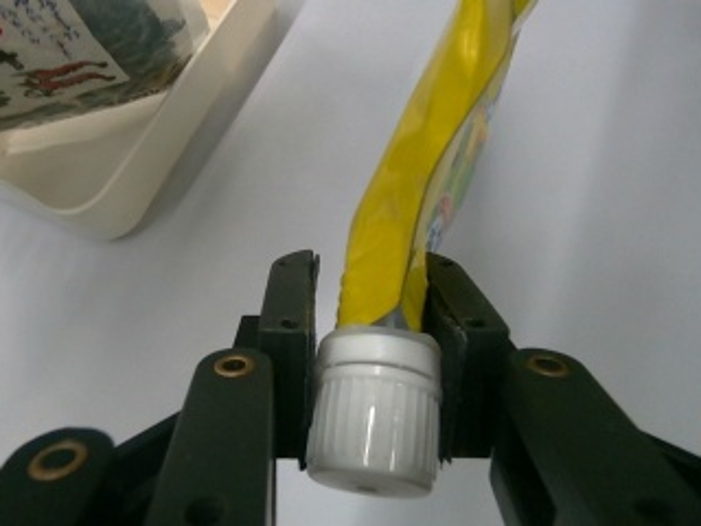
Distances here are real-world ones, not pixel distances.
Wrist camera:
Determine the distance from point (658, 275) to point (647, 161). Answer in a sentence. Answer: It's about 0.067 metres.
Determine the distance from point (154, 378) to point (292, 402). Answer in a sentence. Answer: It's about 0.191 metres.
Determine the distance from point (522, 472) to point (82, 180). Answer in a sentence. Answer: It's about 0.303 metres.
